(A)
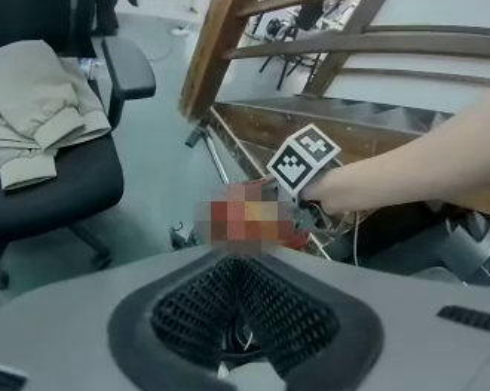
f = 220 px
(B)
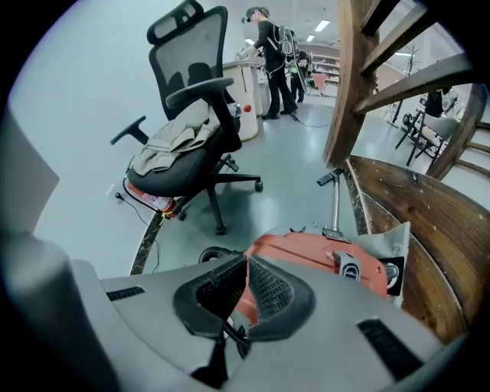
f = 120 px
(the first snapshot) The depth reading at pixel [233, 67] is 2.08 m.
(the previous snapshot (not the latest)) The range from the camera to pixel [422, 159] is 0.23 m.
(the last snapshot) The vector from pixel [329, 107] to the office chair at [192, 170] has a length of 2.77 m.
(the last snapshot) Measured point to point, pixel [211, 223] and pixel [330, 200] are 0.81 m apart.
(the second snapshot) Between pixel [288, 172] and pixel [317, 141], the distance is 0.59 m.
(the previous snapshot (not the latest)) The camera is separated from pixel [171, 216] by 0.96 m.
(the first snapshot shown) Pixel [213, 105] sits 1.31 m from the camera.
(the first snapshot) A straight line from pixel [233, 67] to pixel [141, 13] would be 1.47 m long.
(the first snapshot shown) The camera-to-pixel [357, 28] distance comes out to 1.56 m.
